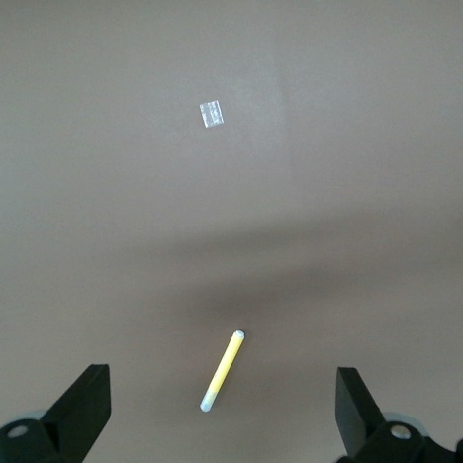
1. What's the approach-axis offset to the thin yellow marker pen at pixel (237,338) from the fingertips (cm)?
Around 35.9 cm forward.
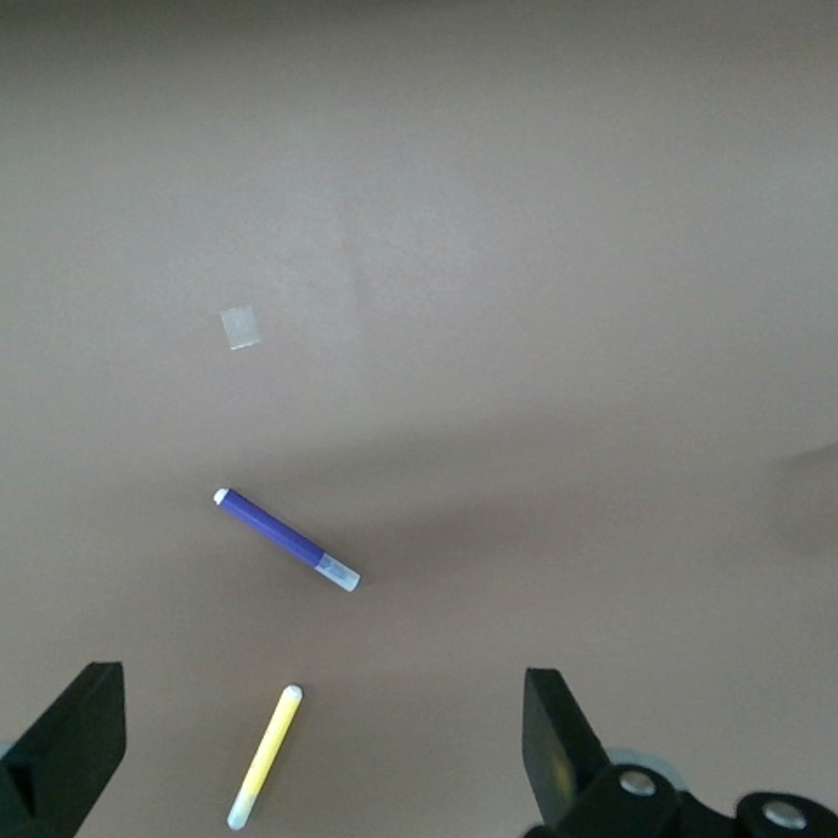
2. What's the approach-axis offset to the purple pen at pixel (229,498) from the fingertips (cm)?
Around 36.5 cm forward.
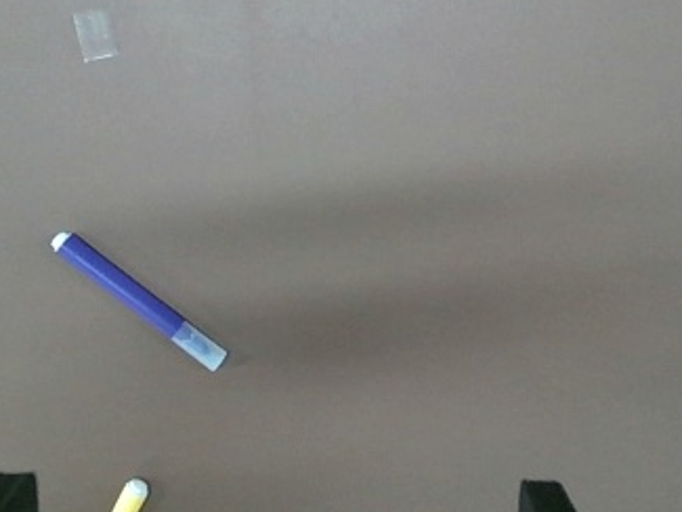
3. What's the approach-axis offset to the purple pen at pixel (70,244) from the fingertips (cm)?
Around 35.2 cm forward.
